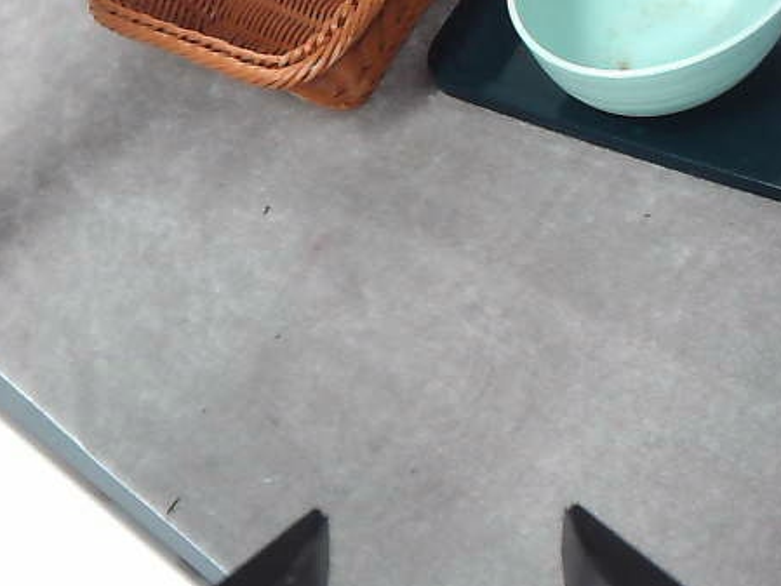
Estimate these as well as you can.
Input: Teleop check: in the wrist view, should I jog up or down to line up with the wicker basket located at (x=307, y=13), and how far?
Output: up 3.4 in
Input: Give the horizontal offset in the image from the fingertips to the bowl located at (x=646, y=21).
Output: right 3.8 in
Input: wrist view, fingers at the bowl, up or down?
Output: up
Input: How far must you still advance to be level with the bowl?
Output: 11.7 in
Input: Determine the axial distance between the fingertips and the wicker basket.
Output: 15.4 in
Input: Side offset from my fingertips to the wicker basket?
Output: left 3.1 in
